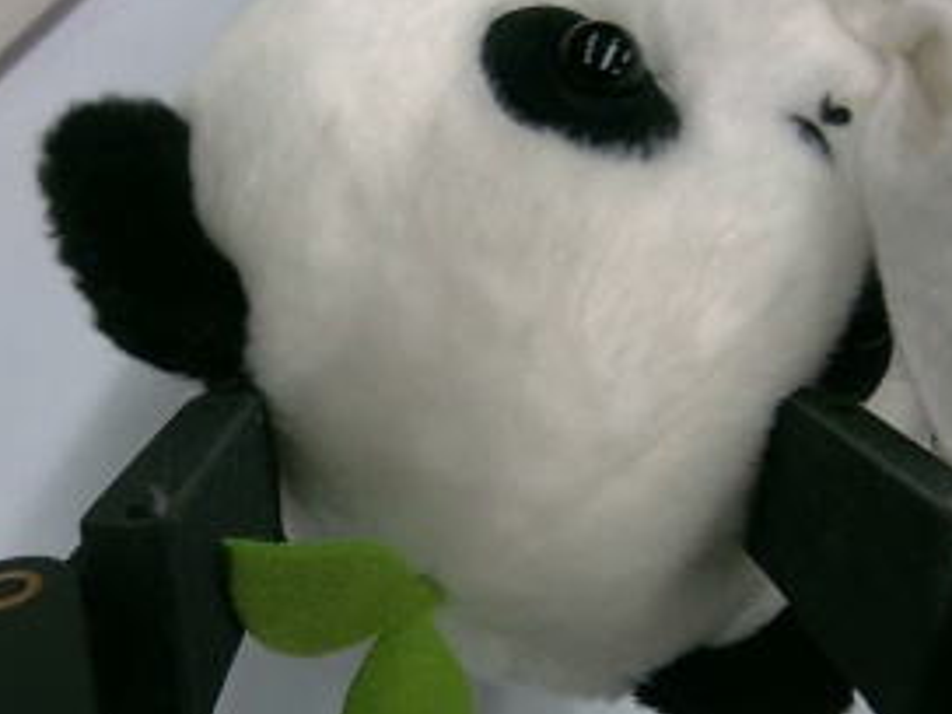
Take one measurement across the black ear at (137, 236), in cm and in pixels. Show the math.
True span ≈ 3.3 cm
Edges: (93, 104), (185, 375)
Span in pixels = √((185 − 93)² + (375 − 104)²) = 286 px
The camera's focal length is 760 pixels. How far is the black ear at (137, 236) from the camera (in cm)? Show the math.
Distance = focal length × true span / span in pixels = 760 × 3.3 / 286 = 8.8 cm
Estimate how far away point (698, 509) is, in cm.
8.7
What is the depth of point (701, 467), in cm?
8.5
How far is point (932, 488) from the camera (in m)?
0.07
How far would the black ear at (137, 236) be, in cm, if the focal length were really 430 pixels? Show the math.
Distance = focal length × true span / span in pixels = 430 × 3.3 / 286 = 5.0 cm
